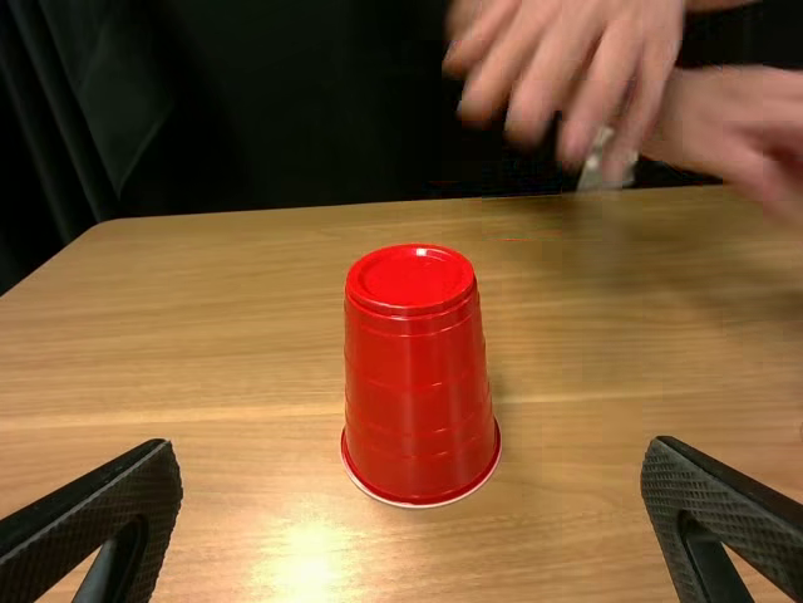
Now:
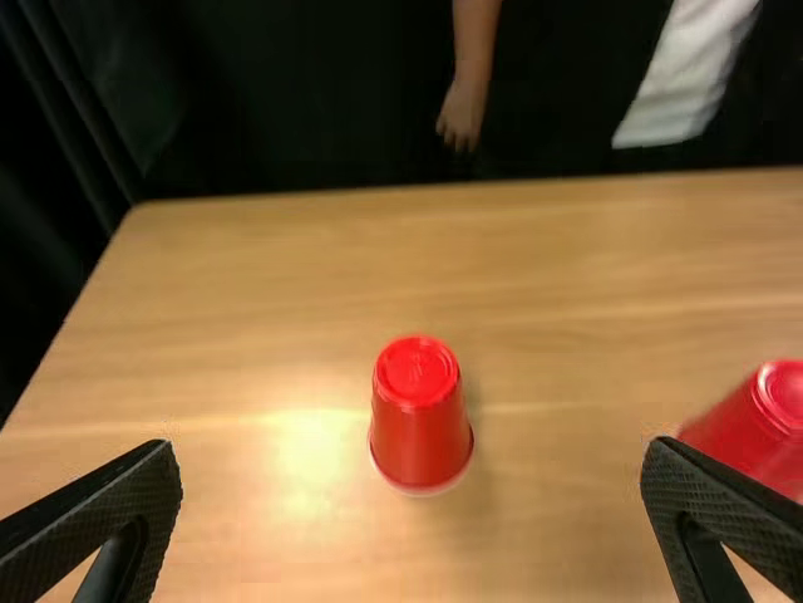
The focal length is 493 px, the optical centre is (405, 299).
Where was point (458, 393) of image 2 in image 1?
[477, 312]
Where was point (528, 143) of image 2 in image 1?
[544, 157]
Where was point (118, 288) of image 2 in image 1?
[55, 286]
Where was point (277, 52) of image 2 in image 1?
[271, 53]
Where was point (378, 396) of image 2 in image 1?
[353, 315]
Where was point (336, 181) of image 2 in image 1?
[332, 203]
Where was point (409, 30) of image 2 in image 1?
[410, 29]
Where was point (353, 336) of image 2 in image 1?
[334, 323]
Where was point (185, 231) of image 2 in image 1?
[151, 238]
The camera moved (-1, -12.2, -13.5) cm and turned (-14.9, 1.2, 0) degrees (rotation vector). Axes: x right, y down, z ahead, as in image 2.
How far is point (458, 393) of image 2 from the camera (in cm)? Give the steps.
Match in image 1: (477, 312)
Lens distortion: small
With the camera's turn undone = (477, 312) rotated by (14.9, -1.2, 0) degrees = (468, 182)
Parallax in y = 182 - 393 = -211 px
Pixels from centre = 182 - 299 = -117 px
Depth = (focal length × move down - pixels from centre × move ahead) / parallax = (493 × (-12.2) - (-117) × (-13.5)) / (-211) = (-6014.6 - 1579.5) / (-211) = -7594.1 / (-211) = 36.0 cm
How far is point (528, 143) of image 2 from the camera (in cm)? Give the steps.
Match in image 1: (544, 157)
Lens distortion: small
With the camera's turn undone = (544, 157) rotated by (14.9, -1.2, 0) degrees = (549, 5)
Parallax in y = 5 - 143 = -138 px
Pixels from centre = 5 - 299 = -294 px
Depth = (focal length × move down - pixels from centre × move ahead) / parallax = (493 × (-12.2) - (-294) × (-13.5)) / (-138) = (-6014.6 - 3969) / (-138) = -9983.6 / (-138) = 72.3 cm
